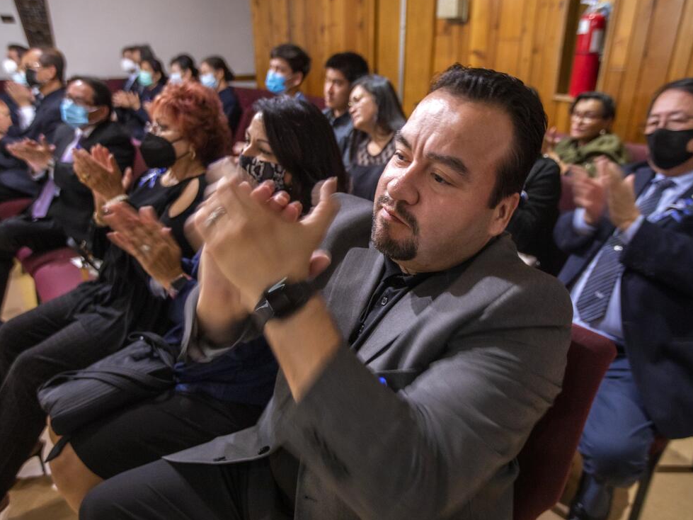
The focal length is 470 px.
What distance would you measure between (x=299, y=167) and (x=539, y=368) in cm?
111

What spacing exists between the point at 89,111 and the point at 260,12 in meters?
3.98

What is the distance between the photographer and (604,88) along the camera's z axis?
111 inches

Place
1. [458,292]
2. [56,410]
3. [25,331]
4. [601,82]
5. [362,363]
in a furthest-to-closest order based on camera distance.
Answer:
[601,82], [25,331], [56,410], [458,292], [362,363]

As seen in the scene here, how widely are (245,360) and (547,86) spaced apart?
295 centimetres

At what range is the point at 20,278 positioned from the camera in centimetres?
326

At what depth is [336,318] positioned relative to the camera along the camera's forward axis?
938 millimetres

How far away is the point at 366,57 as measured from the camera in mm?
4553

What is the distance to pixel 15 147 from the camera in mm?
2545

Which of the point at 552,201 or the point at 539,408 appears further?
the point at 552,201

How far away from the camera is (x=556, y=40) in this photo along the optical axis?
9.99 ft

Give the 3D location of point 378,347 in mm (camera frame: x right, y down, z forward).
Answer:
(57, 154, 818)

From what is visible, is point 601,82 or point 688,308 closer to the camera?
point 688,308

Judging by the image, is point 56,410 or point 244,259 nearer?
point 244,259

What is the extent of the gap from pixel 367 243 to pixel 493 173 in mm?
350

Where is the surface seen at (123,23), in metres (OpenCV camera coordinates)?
(-3.69, -3.92, 7.93)

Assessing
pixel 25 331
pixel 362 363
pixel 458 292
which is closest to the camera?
pixel 362 363

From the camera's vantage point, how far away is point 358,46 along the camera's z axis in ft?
15.1

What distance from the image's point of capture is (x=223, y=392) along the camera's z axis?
122 centimetres

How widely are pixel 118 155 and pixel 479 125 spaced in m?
2.23

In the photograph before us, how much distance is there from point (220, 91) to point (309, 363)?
4.57m

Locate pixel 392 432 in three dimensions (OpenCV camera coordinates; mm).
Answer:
(56, 210, 566)

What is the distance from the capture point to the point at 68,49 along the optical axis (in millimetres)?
7554
